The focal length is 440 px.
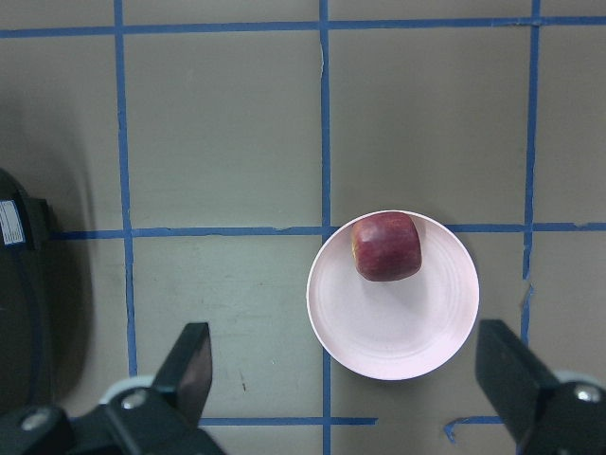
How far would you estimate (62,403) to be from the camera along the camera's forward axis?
55.3cm

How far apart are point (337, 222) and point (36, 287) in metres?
0.339

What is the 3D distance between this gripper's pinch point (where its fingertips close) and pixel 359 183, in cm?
38.0

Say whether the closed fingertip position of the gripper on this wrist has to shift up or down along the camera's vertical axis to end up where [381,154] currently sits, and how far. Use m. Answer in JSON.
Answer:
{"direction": "up", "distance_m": 0.122}

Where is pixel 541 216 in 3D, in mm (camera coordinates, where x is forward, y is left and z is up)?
(525, -273, 11)

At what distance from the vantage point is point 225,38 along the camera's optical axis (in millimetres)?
514

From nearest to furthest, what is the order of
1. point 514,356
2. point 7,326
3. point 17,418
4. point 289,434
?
point 17,418 → point 514,356 → point 7,326 → point 289,434

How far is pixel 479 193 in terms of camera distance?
0.524 metres

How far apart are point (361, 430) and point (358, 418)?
0.64 inches

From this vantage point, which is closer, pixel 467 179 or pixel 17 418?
pixel 17 418

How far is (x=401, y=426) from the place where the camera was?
1.799 ft

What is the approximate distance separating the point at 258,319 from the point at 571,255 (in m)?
0.384

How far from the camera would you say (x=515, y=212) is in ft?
1.724

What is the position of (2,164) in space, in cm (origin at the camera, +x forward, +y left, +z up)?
(52.8, 37.0, 7.3)

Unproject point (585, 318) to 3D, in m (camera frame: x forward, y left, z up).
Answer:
(0.534, -0.332, -0.113)

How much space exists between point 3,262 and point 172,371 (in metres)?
0.417

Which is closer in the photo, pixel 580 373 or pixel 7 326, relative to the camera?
pixel 7 326

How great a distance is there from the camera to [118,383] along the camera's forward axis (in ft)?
1.803

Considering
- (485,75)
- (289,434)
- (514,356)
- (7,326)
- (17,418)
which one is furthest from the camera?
(289,434)

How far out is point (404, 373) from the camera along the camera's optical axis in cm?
52.1

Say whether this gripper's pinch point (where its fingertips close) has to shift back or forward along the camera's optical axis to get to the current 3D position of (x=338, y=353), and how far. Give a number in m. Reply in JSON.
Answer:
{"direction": "forward", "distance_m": 0.362}

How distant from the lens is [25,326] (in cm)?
46.1

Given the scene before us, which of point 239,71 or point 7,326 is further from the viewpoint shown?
point 239,71

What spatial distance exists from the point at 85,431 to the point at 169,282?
18.01 inches

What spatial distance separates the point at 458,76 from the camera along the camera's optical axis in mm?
513

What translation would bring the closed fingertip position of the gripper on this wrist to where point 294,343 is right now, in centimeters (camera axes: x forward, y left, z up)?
(38.3, 3.1, -10.6)

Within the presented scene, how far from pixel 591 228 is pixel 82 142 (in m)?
0.613
